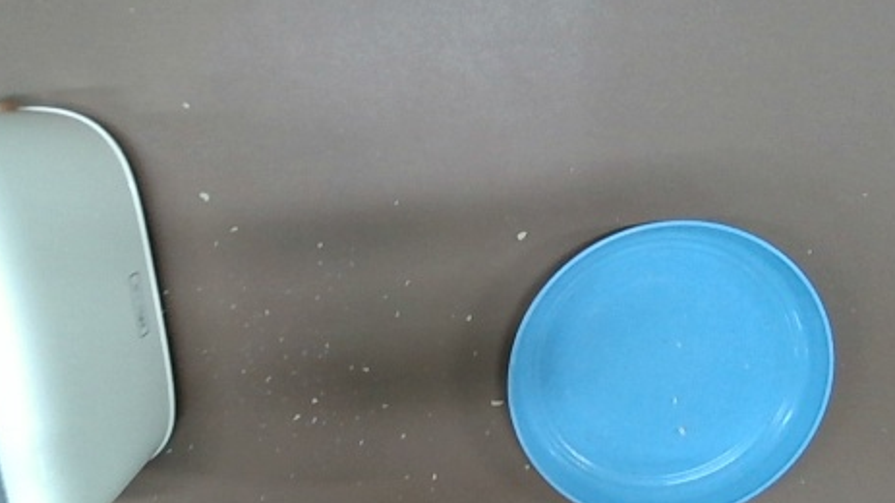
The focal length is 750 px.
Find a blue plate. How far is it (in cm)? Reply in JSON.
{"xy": [671, 378], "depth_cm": 47.7}
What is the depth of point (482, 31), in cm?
43.1
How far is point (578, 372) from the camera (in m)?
0.476
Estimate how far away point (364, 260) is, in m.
0.469
